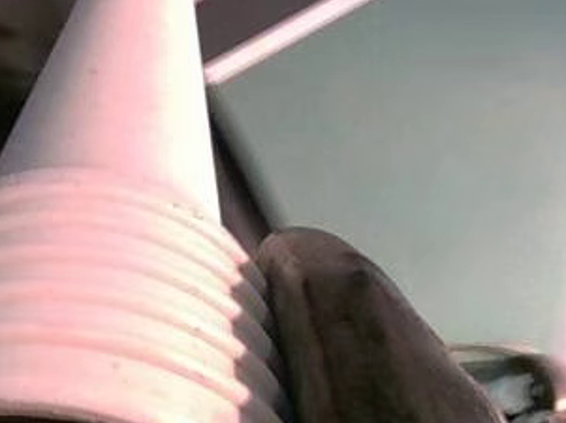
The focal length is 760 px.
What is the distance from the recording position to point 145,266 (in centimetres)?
6.9

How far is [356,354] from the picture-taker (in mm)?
67

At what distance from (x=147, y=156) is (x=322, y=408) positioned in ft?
0.149

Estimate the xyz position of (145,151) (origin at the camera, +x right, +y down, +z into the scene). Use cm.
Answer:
(-1.8, -0.8, 9.9)

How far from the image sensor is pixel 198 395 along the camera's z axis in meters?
0.062

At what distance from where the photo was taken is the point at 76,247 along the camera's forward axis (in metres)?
0.067

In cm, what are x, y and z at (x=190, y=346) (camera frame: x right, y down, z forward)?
(-0.8, 1.2, 6.5)

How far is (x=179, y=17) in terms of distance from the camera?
0.134m

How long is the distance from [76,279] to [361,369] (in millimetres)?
26

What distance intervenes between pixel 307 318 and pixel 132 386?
0.019 m

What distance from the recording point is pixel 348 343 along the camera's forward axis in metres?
0.068

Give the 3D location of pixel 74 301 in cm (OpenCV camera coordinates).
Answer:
(-1.8, 0.8, 6.3)

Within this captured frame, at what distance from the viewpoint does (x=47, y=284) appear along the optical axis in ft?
0.208

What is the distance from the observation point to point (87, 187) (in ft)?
0.242

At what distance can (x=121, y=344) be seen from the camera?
0.061m
